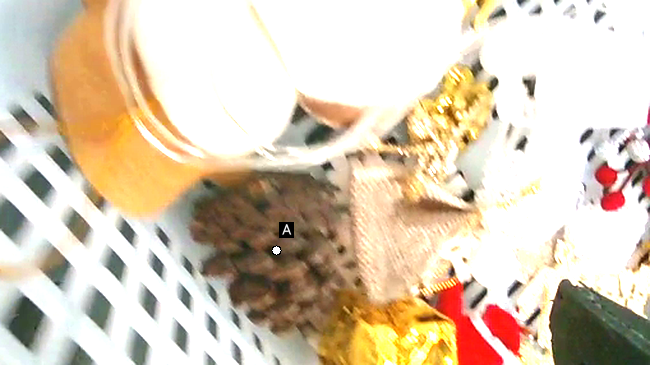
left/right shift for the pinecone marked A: 0.014 m left
